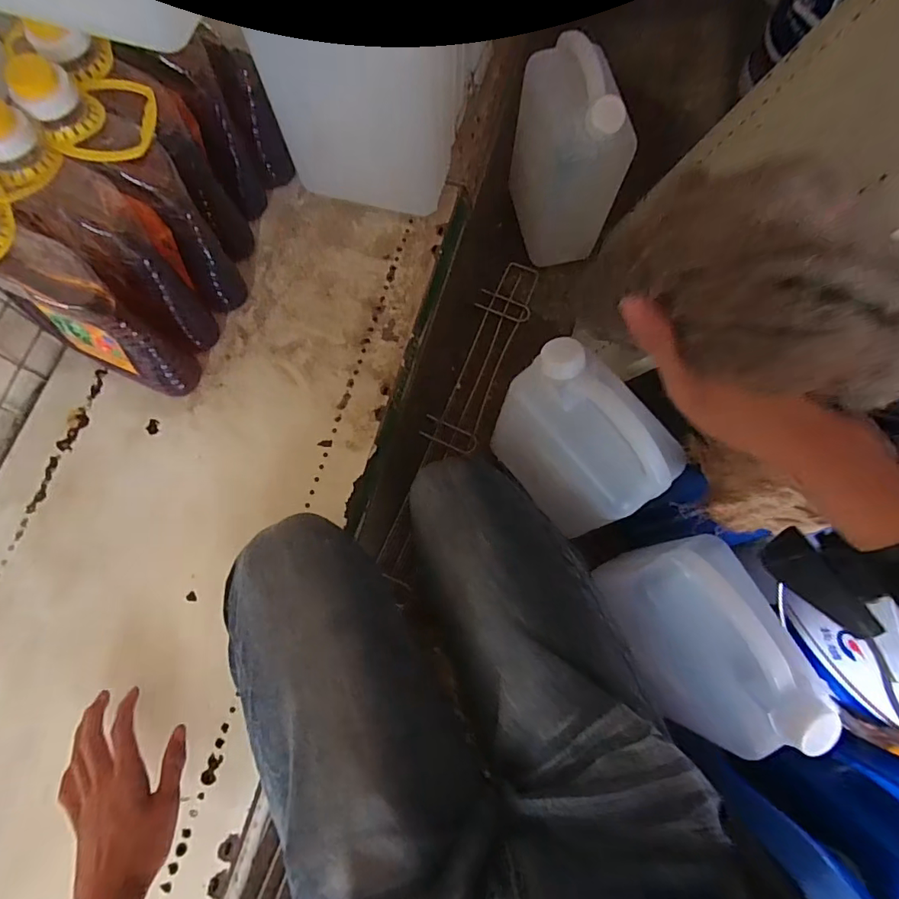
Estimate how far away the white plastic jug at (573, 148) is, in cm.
74.7
